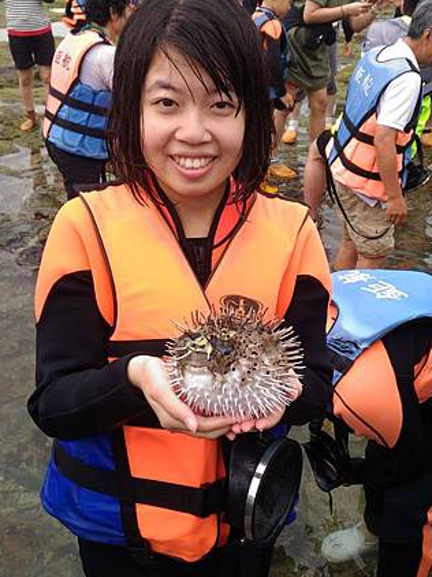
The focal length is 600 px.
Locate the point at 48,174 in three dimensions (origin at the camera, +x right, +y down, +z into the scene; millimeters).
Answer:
(-2139, -1457, 7720)

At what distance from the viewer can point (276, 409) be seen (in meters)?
1.33

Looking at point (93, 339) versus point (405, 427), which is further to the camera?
point (405, 427)

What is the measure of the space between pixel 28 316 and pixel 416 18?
3.75 m

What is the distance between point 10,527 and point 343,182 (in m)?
3.27

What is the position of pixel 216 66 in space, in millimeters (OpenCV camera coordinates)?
(2, -533, 1453)

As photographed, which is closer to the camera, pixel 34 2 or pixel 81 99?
pixel 81 99

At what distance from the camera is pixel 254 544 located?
1.77 meters

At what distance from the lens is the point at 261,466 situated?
1.56 meters

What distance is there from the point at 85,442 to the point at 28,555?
1705 mm

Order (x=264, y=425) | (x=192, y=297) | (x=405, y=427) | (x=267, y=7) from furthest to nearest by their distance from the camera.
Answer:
(x=267, y=7)
(x=405, y=427)
(x=192, y=297)
(x=264, y=425)

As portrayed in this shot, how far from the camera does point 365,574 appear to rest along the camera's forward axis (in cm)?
303

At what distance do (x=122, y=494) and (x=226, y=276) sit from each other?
67 cm

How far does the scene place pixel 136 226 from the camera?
165cm

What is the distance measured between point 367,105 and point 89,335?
11.2 feet

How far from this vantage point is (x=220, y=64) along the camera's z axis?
4.78 ft

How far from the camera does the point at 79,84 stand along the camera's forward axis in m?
4.90

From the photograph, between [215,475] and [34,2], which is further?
[34,2]

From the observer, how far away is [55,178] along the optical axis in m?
7.60

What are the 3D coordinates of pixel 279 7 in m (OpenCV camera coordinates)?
(0.70, -3.07, 6.63)

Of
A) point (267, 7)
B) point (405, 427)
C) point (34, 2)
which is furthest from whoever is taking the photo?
point (34, 2)

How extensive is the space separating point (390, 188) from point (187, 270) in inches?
122

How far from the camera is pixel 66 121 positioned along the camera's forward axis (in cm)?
500
